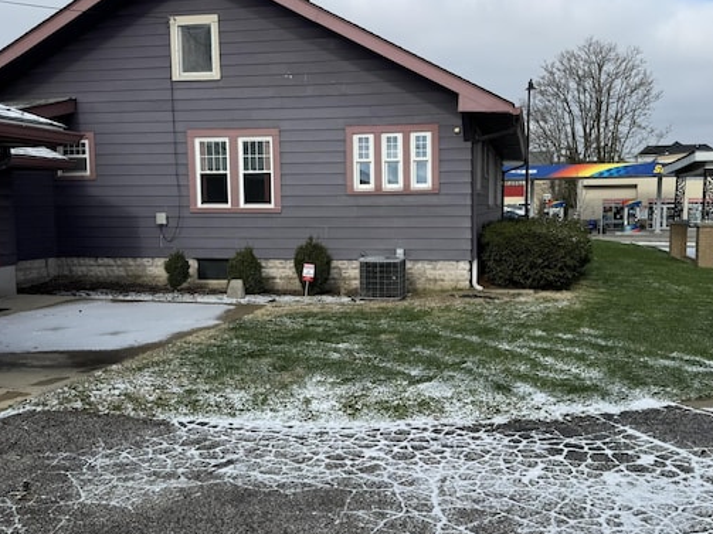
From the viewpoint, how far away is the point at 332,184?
12.6 m

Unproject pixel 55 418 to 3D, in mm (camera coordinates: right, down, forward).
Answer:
(-2363, 1195, 5575)

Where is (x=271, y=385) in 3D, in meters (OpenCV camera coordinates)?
(-0.78, 1.10, 6.42)

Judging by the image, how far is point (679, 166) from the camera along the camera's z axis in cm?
1771

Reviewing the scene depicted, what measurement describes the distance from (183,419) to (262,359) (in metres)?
1.95

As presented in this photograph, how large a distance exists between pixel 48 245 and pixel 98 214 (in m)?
1.18

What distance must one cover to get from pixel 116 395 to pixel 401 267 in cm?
629

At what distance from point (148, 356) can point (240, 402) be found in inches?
83.8

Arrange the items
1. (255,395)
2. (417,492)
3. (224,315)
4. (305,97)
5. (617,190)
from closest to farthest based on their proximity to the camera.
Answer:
(417,492), (255,395), (224,315), (305,97), (617,190)

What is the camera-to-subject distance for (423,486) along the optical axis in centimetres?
420

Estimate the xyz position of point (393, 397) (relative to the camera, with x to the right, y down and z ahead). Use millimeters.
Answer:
(326, 1146, 6053)

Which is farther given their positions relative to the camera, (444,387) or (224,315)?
(224,315)

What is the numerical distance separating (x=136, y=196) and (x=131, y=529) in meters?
10.5

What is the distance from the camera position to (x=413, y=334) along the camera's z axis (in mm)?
8662

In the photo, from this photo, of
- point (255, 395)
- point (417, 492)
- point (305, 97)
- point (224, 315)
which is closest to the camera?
point (417, 492)

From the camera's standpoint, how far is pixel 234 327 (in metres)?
9.24

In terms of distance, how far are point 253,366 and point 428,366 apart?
5.91 feet

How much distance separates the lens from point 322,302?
1165 cm

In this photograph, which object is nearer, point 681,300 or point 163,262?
point 681,300

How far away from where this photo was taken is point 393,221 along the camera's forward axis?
40.5 ft

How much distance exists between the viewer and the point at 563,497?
3999 millimetres

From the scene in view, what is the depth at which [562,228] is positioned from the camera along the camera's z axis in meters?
12.7
